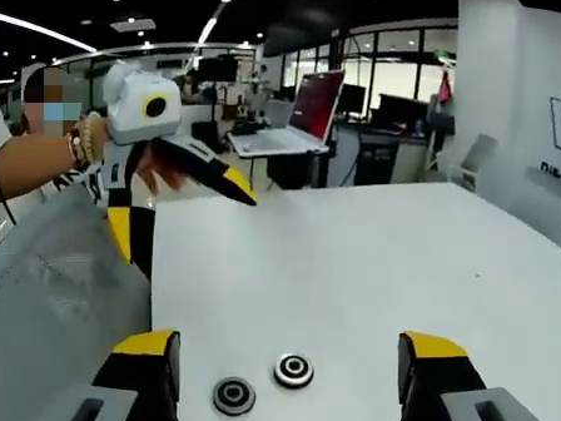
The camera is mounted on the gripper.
what depth is the surface at (152, 268) at
(in centimeters)
Around 39.4 cm.
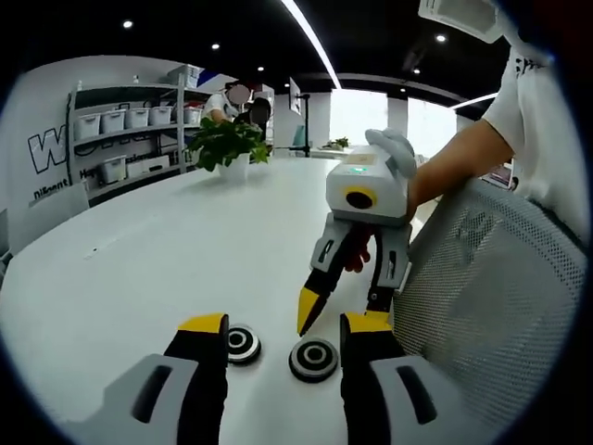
what depth is the surface at (443, 170) at
(in centimeters)
Around 20.2 cm.
